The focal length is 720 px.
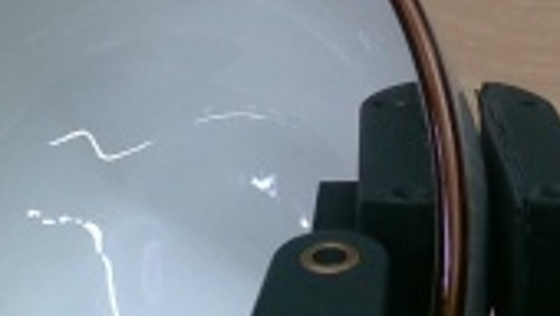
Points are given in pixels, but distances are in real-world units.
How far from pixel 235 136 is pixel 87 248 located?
47mm

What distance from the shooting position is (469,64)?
0.304 meters

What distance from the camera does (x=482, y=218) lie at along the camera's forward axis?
0.084 metres

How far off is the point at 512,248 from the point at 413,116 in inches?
1.01

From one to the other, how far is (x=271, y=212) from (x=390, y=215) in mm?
94

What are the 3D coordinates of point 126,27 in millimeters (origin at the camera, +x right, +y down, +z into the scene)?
(-35, -31, 175)

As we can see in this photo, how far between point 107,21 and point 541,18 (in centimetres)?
20.6

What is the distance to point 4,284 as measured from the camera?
0.617ft

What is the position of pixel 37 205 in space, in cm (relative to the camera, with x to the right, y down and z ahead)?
(-5.9, 1.1, 19.0)

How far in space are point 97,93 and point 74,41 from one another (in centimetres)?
1.4

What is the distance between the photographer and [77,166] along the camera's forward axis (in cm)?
18.9

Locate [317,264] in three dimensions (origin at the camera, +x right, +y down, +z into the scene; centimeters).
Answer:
(0.4, 1.0, 7.2)

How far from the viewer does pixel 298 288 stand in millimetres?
69

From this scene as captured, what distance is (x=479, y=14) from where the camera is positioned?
32.0cm

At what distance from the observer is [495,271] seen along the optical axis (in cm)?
8.4

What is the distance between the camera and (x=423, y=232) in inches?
3.08

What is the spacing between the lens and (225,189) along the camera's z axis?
17.6 centimetres
